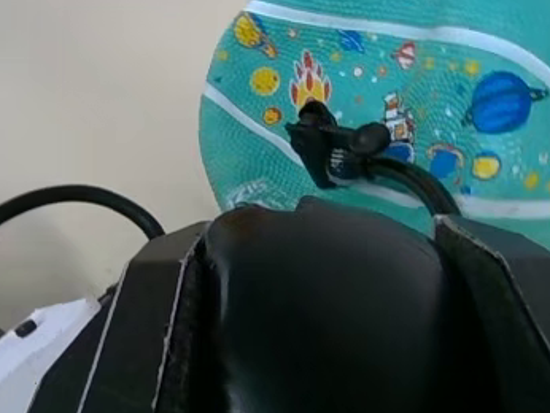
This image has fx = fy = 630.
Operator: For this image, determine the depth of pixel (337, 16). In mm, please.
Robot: Around 256 mm.
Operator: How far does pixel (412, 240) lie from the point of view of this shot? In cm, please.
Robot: Around 9 cm.
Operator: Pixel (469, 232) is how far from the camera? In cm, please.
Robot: Around 8 cm.
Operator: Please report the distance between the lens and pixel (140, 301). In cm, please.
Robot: Around 7 cm.
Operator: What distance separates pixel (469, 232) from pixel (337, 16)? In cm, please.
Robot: Around 19 cm.
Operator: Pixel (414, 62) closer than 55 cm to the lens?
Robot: Yes.
